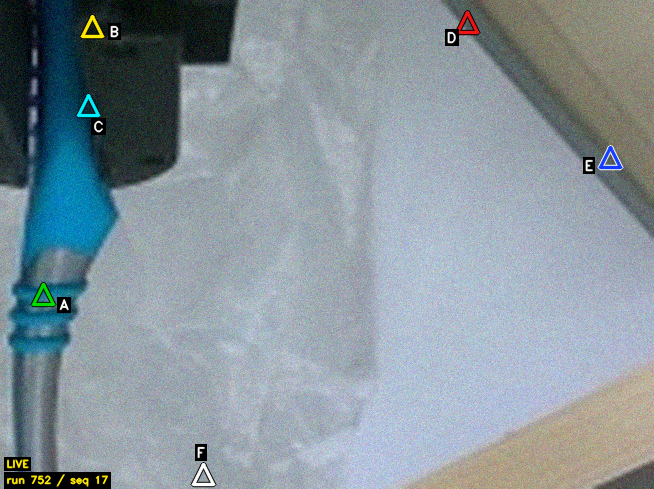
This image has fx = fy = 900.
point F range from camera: 35.1 centimeters.
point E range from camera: 20.8 centimeters.
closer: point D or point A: Point A.
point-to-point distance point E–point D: 5.2 centimeters.
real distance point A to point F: 27.0 centimeters.
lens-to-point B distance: 6.9 centimeters.
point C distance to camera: 8.5 centimeters.
